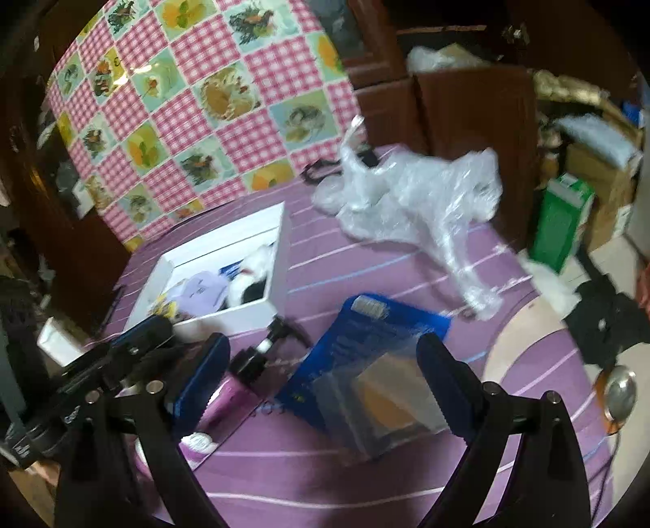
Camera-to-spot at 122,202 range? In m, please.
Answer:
0.521 m.
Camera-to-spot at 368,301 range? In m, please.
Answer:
0.225 m.
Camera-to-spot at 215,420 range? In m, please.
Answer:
0.152 m.
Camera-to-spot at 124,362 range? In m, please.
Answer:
0.114 m.
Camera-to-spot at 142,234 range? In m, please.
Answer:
0.602 m.
